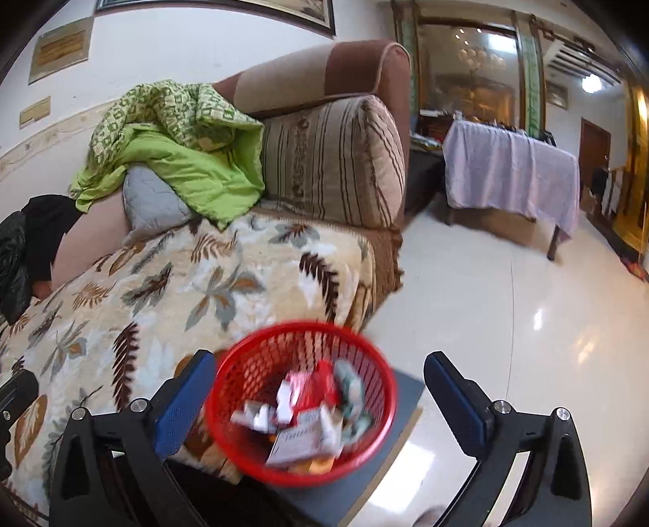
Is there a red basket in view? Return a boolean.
true
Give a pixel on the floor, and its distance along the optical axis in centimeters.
(509, 324), 82.6 centimeters
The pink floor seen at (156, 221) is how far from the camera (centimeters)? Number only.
no pink floor in view
